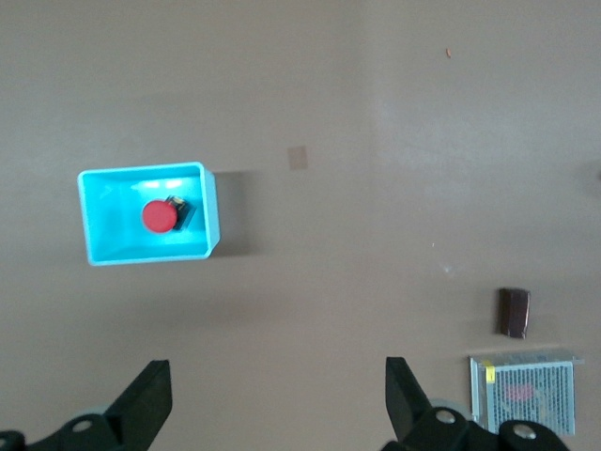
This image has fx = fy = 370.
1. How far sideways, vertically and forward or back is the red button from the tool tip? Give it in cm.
14.7 cm to the left, then 5.7 cm up, then 23.9 cm forward
